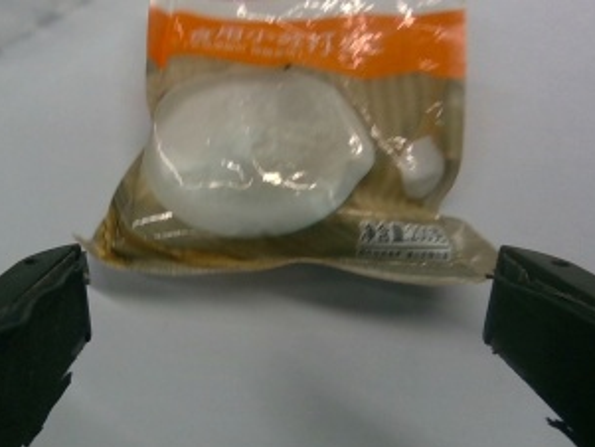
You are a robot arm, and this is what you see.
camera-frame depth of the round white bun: 16 cm.
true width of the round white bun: 9 cm.
